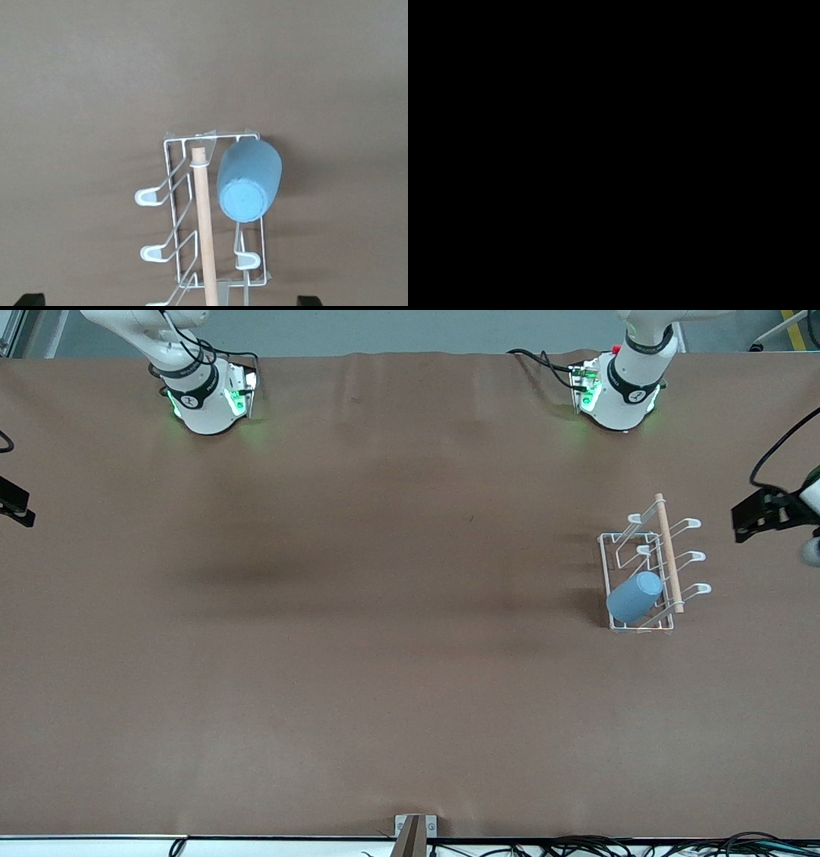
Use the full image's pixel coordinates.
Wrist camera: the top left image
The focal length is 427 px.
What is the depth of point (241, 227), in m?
0.63
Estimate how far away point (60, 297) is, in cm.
68.7
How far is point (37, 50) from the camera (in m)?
0.61
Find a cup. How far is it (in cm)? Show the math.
Position in the image: (249, 181)
Endpoints: (217, 175), (279, 186)
Size in pixels = √((279 - 217)² + (186 - 175)²) = 63 px
Real size ≈ 7.2 cm
Distance = focal length · real size / size in pixels = 427 · 7.2 / 63 = 48.8 cm
